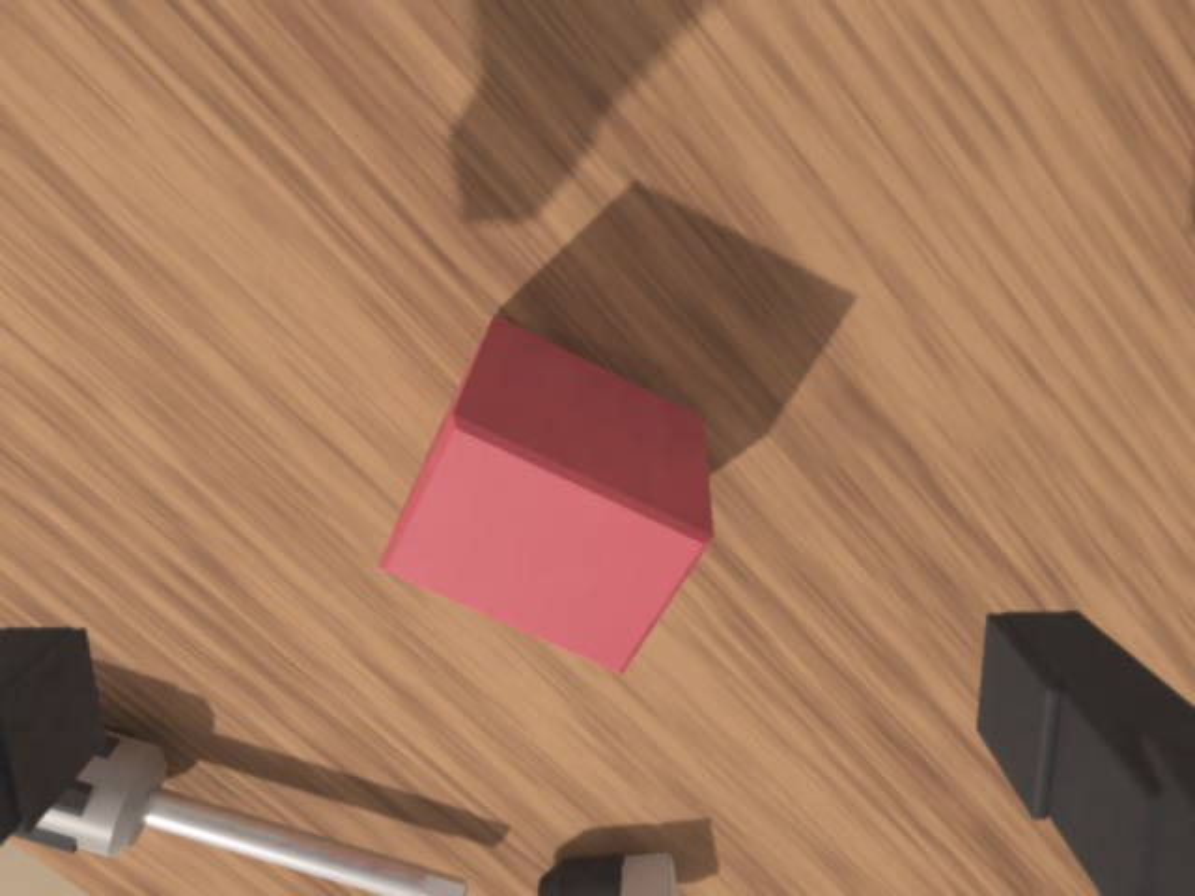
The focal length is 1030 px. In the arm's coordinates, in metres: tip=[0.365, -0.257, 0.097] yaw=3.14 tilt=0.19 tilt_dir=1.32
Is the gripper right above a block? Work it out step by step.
Block: pixel (557, 499)
Spot straight below the gripper: (558, 537)
Offset right in the picture ≈ 0.000 m
Offset up in the picture ≈ 0.007 m
Picture right, in the arm's axes = (cos(yaw), sin(yaw)) = (cos(3.14), sin(3.14)) = (-1.000, 0.002)
Picture up, in the arm's axes = (-sin(yaw), cos(yaw)) = (-0.002, -1.000)
Move = offset right × picture right + offset up × picture up = 0.000 × (-1.000, 0.002) + 0.007 × (-0.002, -1.000) = (0.000, -0.007) m
New position = tip + move = (0.365, -0.257) + (0.000, -0.007) = (0.365, -0.264) m
Distance to move = √(0.000² + (-0.007)²) = 0.007 m
Lined up (within 0.02 m)? 0.007 < 0.02, so yes
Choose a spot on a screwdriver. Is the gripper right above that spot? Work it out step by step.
Screwdriver: pixel (140, 799)
Spot straight below the gripper: (558, 537)
Offset right in the picture ≈ -0.096 m
Offset up in the picture ≈ -0.082 m
Picture right, in the arm's axes = (cos(yaw), sin(yaw)) = (cos(3.14), sin(3.14)) = (-1.000, 0.002)
Picture up, in the arm's axes = (-sin(yaw), cos(yaw)) = (-0.002, -1.000)
Move = offset right × picture right + offset up × picture up = -0.096 × (-1.000, 0.002) + (-0.082) × (-0.002, -1.000) = (0.096, 0.082) m
New position = tip + move = (0.365, -0.257) + (0.096, 0.082) = (0.461, -0.175) m
Distance to move = √(0.096² + 0.082²) = 0.126 m
Lined up (within 0.02 m)? 0.126 ≥ 0.02, so no
